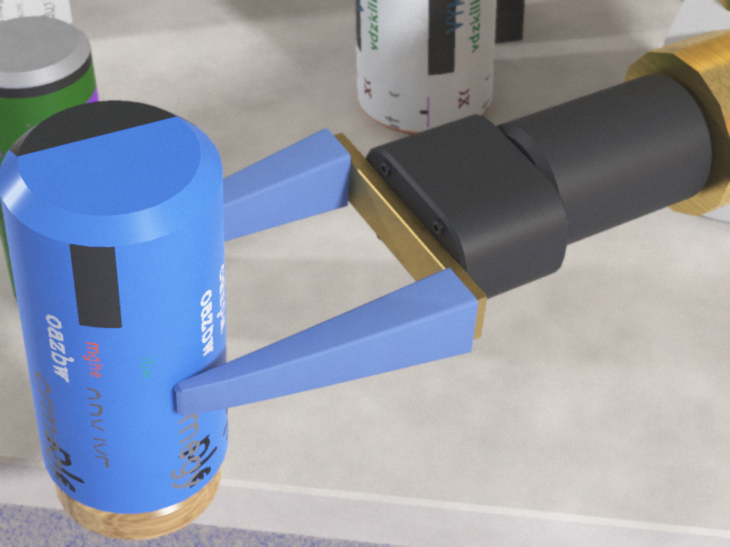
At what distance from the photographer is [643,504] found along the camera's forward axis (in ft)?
1.932

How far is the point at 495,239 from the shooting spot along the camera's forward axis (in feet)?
1.606

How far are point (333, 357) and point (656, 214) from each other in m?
0.319

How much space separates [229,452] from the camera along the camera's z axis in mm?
615

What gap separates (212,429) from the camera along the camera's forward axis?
480 mm

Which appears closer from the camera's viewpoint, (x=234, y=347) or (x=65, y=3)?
(x=234, y=347)

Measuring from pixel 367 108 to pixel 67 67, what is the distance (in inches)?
9.05

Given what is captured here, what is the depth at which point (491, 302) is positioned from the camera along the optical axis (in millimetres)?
685

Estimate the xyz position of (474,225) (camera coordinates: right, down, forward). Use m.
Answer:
(0.036, -0.016, 0.488)

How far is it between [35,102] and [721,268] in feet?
1.072

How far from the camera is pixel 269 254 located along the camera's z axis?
2.345 feet

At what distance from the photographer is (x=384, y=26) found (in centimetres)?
75.2

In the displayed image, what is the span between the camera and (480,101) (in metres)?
0.788

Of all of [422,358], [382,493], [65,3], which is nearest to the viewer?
[422,358]

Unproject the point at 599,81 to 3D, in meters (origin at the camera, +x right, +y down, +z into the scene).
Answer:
(0.131, -0.108, 0.828)

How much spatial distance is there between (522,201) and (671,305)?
208 millimetres

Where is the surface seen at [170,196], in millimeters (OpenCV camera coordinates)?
(-54, -21, 408)

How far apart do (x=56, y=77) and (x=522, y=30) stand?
345 mm

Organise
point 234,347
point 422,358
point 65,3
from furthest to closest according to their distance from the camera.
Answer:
point 65,3 → point 234,347 → point 422,358

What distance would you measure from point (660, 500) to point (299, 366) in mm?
202

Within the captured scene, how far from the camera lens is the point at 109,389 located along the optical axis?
44.2cm

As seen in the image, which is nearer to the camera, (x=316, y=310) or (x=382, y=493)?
(x=382, y=493)

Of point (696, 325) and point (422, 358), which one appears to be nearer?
point (422, 358)
